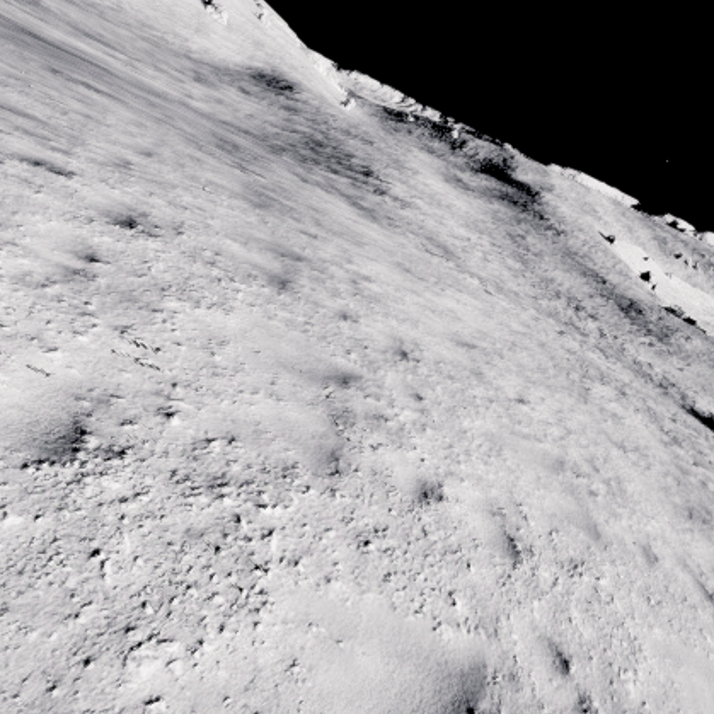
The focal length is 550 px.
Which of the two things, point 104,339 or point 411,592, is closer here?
point 411,592

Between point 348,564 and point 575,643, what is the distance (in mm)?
2395

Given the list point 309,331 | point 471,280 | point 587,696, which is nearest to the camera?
point 587,696

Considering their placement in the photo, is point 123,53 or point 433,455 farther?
point 123,53

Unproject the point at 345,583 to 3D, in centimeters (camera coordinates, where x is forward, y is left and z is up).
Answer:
(385, 8, -166)

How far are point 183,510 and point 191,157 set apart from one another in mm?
10686

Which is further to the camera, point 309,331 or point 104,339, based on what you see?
point 309,331

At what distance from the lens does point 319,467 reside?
195 inches

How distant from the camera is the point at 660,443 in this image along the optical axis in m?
15.0

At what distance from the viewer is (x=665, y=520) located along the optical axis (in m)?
9.04

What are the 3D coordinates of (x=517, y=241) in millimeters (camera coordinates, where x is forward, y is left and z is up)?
(79420, -23559, 16530)

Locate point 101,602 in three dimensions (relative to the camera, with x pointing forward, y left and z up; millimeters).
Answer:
(2903, 1322, -1295)

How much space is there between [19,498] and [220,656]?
1.43 metres

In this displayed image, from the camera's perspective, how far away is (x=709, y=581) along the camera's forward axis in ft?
25.0

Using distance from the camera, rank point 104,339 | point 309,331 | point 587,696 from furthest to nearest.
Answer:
point 309,331
point 104,339
point 587,696

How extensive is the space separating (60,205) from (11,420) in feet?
11.8

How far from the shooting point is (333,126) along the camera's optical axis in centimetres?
8556

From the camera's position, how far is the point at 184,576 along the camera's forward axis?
3.27 m

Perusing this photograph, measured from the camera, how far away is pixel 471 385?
956cm

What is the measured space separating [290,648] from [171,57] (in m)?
82.0

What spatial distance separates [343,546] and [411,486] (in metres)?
1.49

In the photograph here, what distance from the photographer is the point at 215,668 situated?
9.36 ft

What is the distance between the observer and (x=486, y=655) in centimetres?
390
